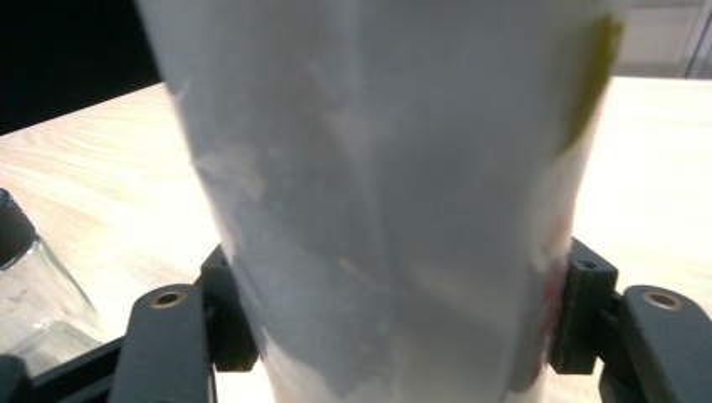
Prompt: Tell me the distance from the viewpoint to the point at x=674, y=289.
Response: about 15.8 cm

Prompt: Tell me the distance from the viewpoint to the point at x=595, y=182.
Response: about 23.1 cm

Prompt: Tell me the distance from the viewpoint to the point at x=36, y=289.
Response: about 11.5 cm

